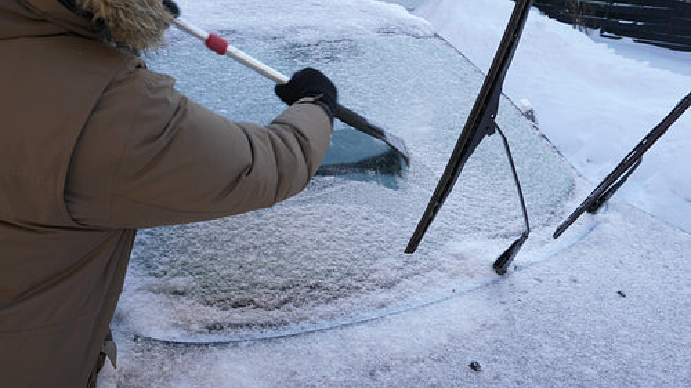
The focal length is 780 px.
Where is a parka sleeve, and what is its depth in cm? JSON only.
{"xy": [184, 156], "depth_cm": 121.5}
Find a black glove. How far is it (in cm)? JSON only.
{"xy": [310, 89], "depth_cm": 155.9}
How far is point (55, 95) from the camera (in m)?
1.142
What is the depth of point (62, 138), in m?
1.134
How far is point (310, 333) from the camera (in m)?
1.601
